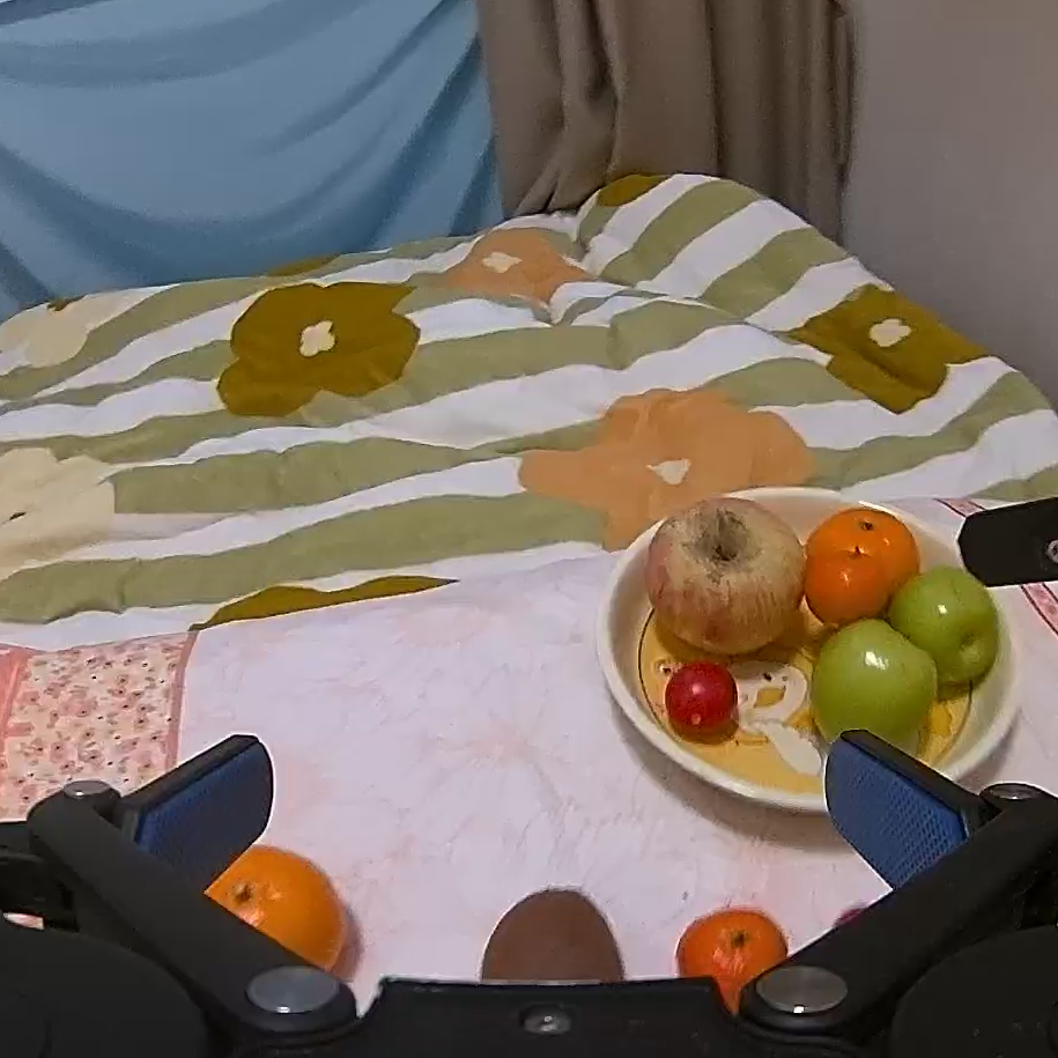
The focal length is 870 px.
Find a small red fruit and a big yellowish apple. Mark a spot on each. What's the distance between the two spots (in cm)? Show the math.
Small red fruit: pixel (700, 698), depth ≈ 35.6 cm
Big yellowish apple: pixel (726, 571), depth ≈ 36.7 cm
Difference in the image plane ≈ 5.5 cm
Depth difference = 36.7 − 35.6 = 1.1 cm
Straight-line distance = √(difference in the image plane² + depth difference²) = √(5.5² + 1.1²) = 5.6 cm
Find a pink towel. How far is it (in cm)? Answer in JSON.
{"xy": [391, 727], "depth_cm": 39.0}
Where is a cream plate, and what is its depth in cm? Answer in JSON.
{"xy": [992, 727], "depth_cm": 32.0}
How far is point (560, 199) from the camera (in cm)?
134.1
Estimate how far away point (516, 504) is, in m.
0.789
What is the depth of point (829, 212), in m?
1.476
